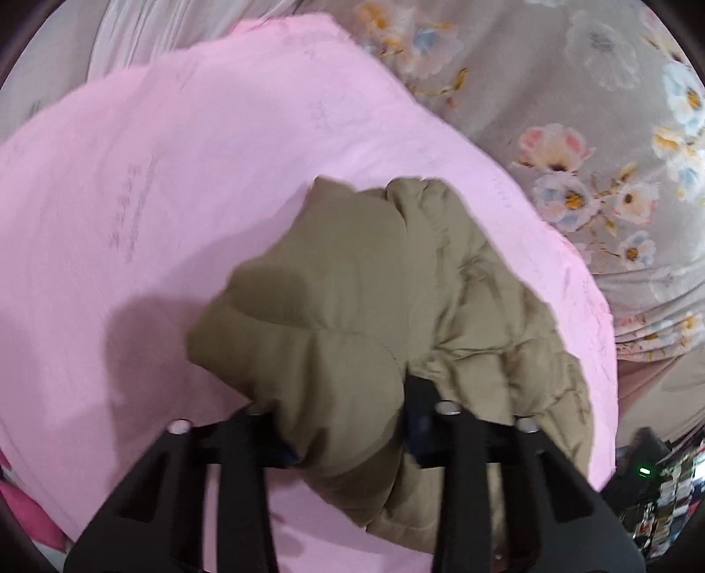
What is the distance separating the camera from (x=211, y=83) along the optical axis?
0.277 m

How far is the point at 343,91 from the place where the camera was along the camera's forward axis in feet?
1.309

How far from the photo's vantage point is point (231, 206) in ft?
0.722

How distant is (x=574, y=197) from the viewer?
556 millimetres

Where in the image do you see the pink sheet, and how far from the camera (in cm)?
(131,198), 17.1 cm

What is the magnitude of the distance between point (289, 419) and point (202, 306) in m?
0.134

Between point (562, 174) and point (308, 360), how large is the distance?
81.1cm

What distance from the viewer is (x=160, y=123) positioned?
0.214 m

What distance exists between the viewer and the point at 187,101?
24.5cm

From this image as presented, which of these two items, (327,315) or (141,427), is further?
(141,427)

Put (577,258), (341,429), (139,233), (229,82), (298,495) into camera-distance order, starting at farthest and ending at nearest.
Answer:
(577,258) > (229,82) > (139,233) > (298,495) > (341,429)

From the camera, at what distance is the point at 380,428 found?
0.264 ft

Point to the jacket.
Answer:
(361, 308)

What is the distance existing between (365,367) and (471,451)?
0.145 ft

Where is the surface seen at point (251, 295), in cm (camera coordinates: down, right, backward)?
(0.4, -3.7, -9.5)

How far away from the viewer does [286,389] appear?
0.256ft

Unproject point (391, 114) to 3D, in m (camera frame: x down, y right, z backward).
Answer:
(-0.338, 0.077, -0.458)

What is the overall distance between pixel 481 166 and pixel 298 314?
0.651 metres

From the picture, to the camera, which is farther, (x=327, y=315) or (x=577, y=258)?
(x=577, y=258)
